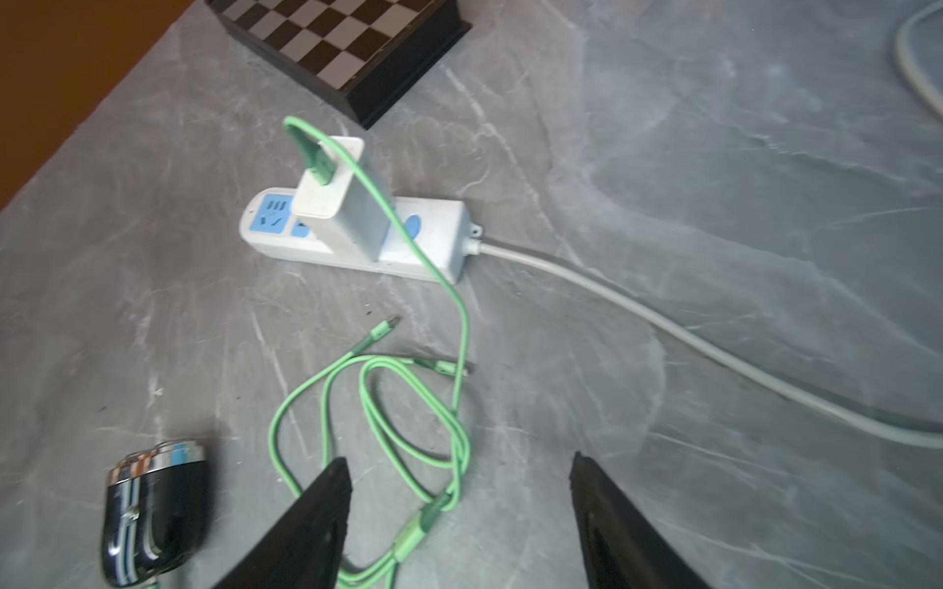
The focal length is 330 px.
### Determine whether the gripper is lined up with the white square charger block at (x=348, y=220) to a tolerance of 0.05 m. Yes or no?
no

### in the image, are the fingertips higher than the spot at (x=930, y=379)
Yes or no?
no

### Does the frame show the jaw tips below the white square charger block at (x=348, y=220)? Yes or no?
yes

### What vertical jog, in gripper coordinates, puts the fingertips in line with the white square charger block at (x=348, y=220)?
3.4 cm up

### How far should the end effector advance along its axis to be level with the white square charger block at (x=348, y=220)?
12.6 cm

